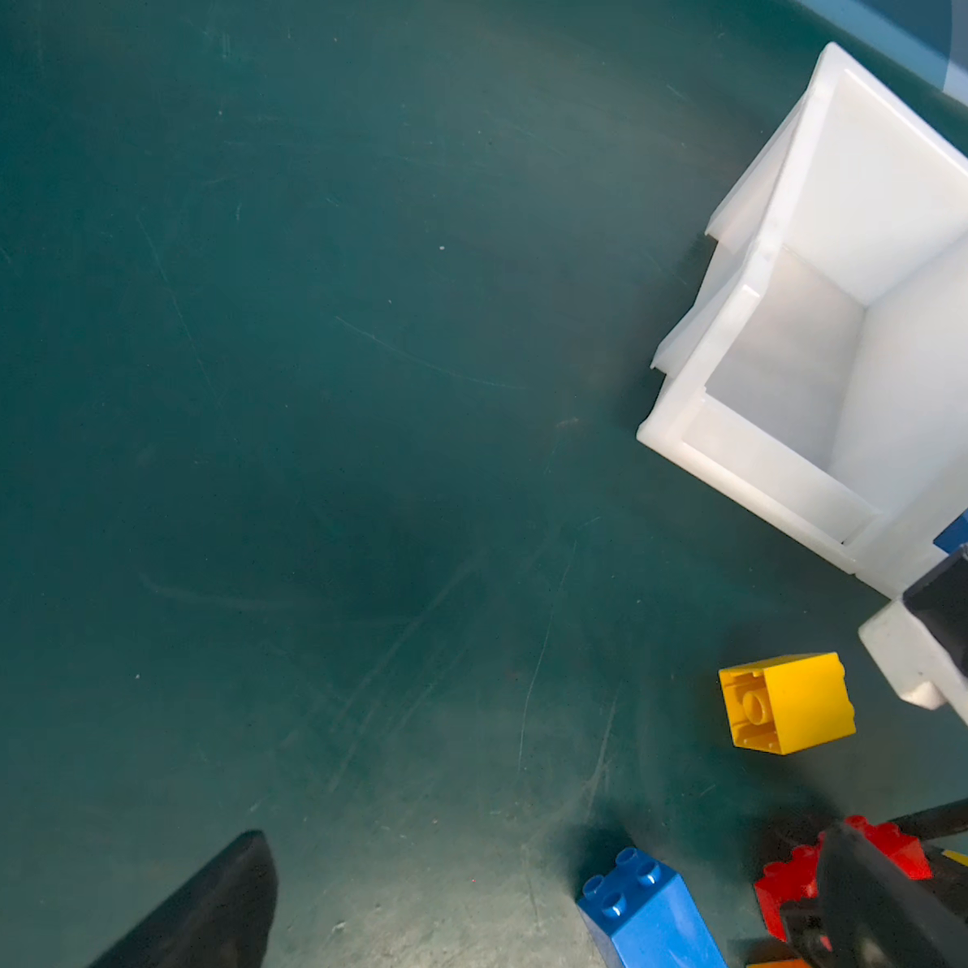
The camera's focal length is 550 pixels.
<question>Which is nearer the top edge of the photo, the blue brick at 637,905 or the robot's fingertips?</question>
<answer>the robot's fingertips</answer>
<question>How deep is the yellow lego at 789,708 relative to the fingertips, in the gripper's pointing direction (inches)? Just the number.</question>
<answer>3.8</answer>
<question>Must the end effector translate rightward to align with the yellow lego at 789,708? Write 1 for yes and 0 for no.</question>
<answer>1</answer>
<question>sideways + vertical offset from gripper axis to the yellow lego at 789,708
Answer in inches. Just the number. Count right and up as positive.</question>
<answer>(3.8, -3.0)</answer>
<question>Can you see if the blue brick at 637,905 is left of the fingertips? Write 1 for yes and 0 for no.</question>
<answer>0</answer>
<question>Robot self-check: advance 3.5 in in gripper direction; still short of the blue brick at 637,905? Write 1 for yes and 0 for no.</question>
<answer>0</answer>
